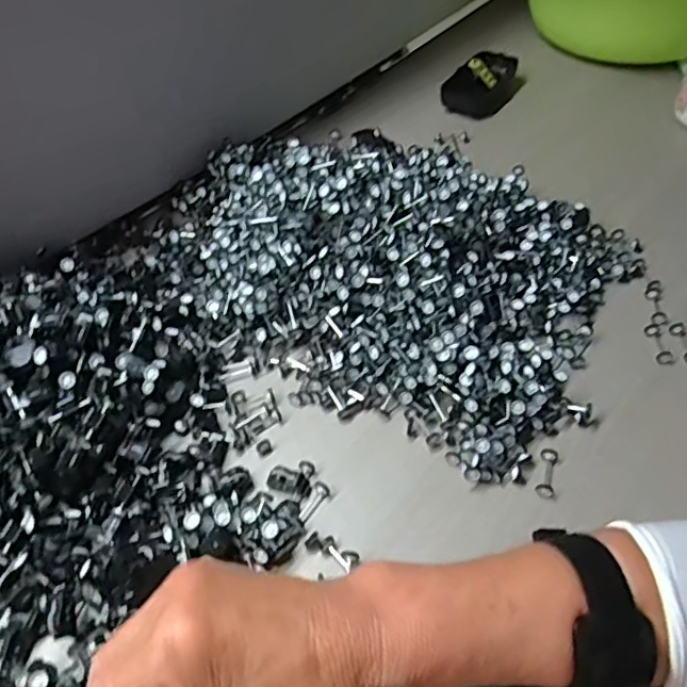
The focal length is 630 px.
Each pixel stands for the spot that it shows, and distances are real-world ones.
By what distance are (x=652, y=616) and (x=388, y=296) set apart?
25.3 centimetres

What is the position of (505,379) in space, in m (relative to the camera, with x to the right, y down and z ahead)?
(0.104, 0.023, 0.400)

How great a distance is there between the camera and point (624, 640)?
257mm

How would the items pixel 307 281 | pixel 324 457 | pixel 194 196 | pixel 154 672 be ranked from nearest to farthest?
pixel 154 672 < pixel 324 457 < pixel 307 281 < pixel 194 196

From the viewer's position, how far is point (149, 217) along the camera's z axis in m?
0.565

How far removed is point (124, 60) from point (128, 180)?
0.113m

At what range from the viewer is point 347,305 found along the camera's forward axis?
452 millimetres

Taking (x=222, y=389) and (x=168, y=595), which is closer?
(x=168, y=595)

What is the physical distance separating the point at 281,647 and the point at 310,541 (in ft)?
0.470

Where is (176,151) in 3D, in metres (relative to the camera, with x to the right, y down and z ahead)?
(-0.168, -0.193, 0.628)

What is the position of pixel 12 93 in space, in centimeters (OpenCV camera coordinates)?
(-30.6, -23.1, 57.8)

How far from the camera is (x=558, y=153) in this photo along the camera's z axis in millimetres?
595

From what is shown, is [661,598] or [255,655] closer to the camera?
[255,655]

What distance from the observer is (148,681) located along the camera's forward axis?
219 millimetres

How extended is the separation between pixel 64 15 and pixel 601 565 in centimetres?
62.6

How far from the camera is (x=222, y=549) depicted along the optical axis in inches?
13.96

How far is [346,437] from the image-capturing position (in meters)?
0.421

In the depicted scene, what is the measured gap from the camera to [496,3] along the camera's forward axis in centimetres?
82.6

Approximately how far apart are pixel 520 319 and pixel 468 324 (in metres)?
0.065

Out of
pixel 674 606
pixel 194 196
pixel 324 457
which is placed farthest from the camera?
pixel 194 196

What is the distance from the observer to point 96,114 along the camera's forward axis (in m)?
0.606

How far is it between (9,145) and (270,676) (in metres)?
0.549

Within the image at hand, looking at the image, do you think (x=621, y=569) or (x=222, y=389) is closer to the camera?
(x=621, y=569)
